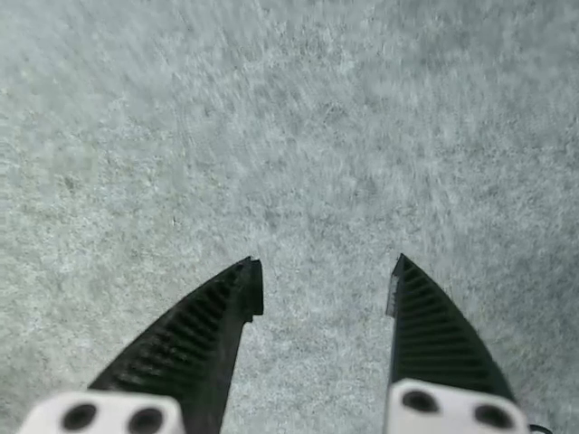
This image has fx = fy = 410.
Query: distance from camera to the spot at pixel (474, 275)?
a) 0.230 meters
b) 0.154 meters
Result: a
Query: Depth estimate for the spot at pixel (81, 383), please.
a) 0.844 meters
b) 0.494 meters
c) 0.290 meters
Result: c
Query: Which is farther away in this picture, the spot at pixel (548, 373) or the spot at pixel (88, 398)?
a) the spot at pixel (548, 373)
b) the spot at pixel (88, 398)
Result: a
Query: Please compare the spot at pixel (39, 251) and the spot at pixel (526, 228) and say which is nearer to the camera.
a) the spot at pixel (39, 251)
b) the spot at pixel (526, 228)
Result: b
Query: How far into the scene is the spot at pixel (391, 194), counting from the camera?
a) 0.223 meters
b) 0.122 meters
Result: a
